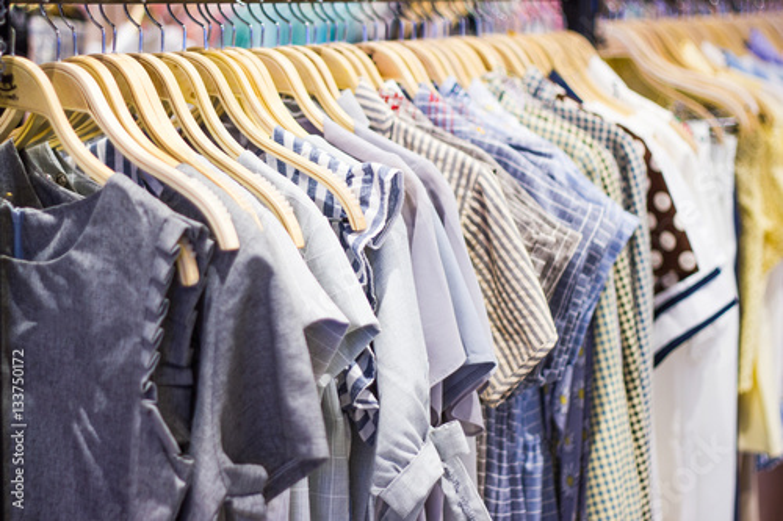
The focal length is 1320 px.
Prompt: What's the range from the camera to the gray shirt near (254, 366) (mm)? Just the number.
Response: 1103

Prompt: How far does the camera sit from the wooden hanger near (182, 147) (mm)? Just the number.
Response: 1189

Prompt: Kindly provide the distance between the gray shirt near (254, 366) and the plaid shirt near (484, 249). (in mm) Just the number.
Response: 375

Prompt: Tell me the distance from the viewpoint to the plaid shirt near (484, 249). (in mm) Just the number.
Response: 1395

